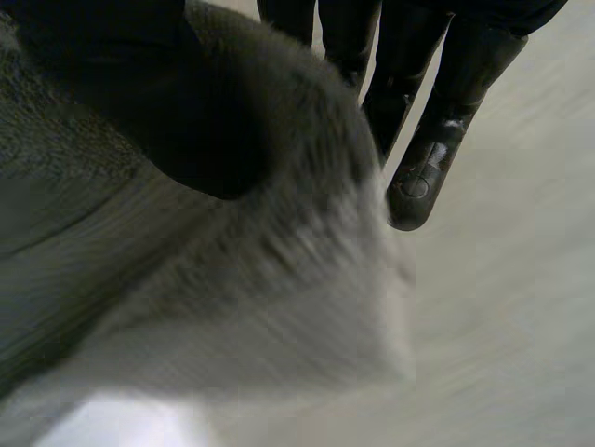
How far back from the lens is the surface at column 473, row 187? (Unit: mm) A rough figure will do.

512

I'd like the distance from the camera to the surface at column 515, row 170. (Unit: mm) A rough figure will do.

509

Depth to the surface at column 430, row 418, please. (Unit: mm) A rough figure will do.

492

Estimate the camera's range to the surface at column 456, row 386. (Unit: mm) A rough figure will do.

491

What's the range from the camera to the surface at column 289, row 423? (Unit: mm) A rough figure will do.

518

